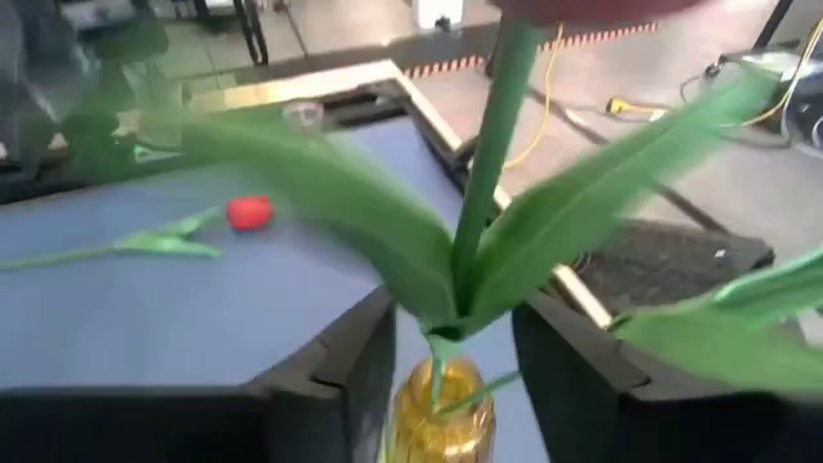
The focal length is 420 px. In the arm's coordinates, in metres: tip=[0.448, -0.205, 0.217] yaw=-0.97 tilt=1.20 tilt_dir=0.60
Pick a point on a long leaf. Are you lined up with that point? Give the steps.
Long leaf: pixel (561, 217)
Where the gripper would land if it went straight down: (458, 304)
Error right in the image ≈ 0.021 m
Error up in the image ≈ 0.003 m
Image right, in the arm's axes = (cos(yaw), sin(yaw)) = (cos(-0.97), sin(-0.97)) = (0.565, -0.825)
Image up, in the arm's axes = (-sin(yaw), cos(yaw)) = (0.825, 0.565)
Move = error right × image right + error up × image up = 0.021 × (0.565, -0.825) + 0.003 × (0.825, 0.565) = (0.014, -0.016) m
Target = tip + move = (0.448, -0.205) + (0.014, -0.016) = (0.462, -0.221) m
Distance to move = √(0.014² + (-0.016)²) = 0.021 m
Lined up (within 0.02 m)? 0.021 ≥ 0.02, so no
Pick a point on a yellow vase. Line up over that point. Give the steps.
Yellow vase: pixel (427, 437)
Where the gripper would land if it went straight down: (458, 304)
Error right in the image ≈ -0.007 m
Error up in the image ≈ 0.020 m (measured in the arm's xy plane; from this camera angle, the point appears below the landing spot)
Image right, in the arm's axes = (cos(yaw), sin(yaw)) = (cos(-0.97), sin(-0.97)) = (0.565, -0.825)
Image up, in the arm's axes = (-sin(yaw), cos(yaw)) = (0.825, 0.565)
Move = error right × image right + error up × image up = -0.007 × (0.565, -0.825) + 0.020 × (0.825, 0.565) = (0.013, 0.017) m
Target = tip + move = (0.448, -0.205) + (0.013, 0.017) = (0.461, -0.188) m
Distance to move = √(0.013² + 0.017²) = 0.021 m
Lined up before the move (within 0.02 m)? 0.021 ≥ 0.02, so no
